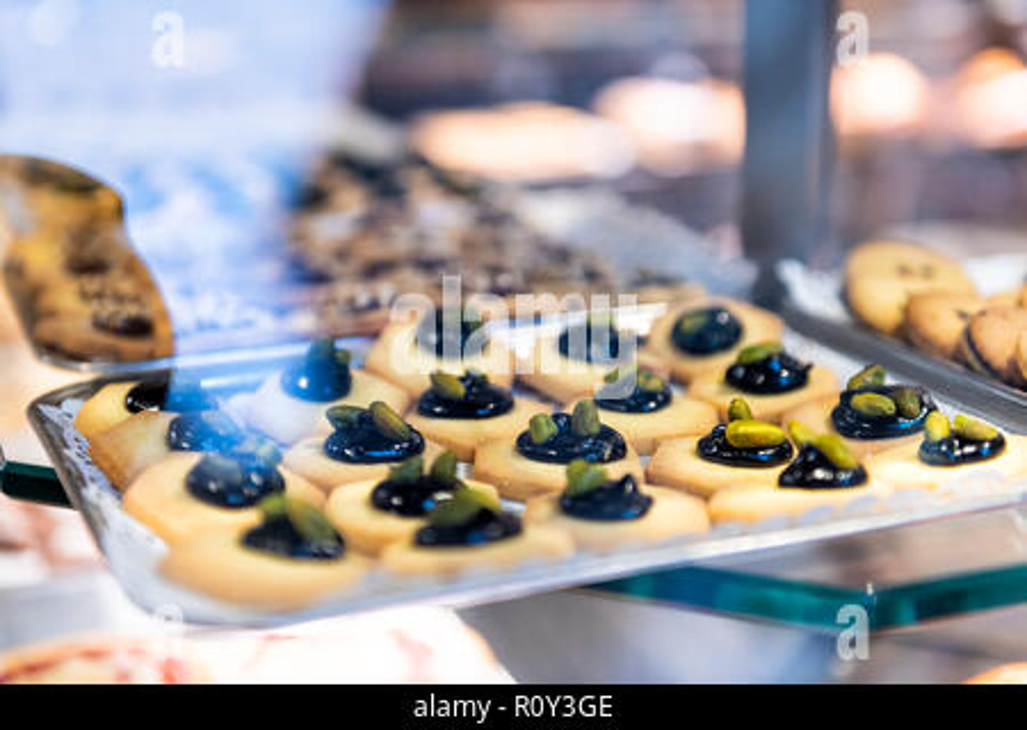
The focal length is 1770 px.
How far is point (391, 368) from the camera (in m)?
0.63
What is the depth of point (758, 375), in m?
0.60
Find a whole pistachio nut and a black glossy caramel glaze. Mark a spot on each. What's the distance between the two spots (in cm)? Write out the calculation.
Whole pistachio nut: pixel (754, 434), depth ≈ 53.5 cm
Black glossy caramel glaze: pixel (573, 443), depth ≈ 53.8 cm
Gap in the image plane ≈ 5.4 cm
Depth gap = 53.8 − 53.5 = 0.3 cm
Total distance = √(gap in the image plane² + depth gap²) = √(5.4² + 0.3²) = 5.4 cm
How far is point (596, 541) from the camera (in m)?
0.48
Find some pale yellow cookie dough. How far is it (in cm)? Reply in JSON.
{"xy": [259, 573], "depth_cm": 46.0}
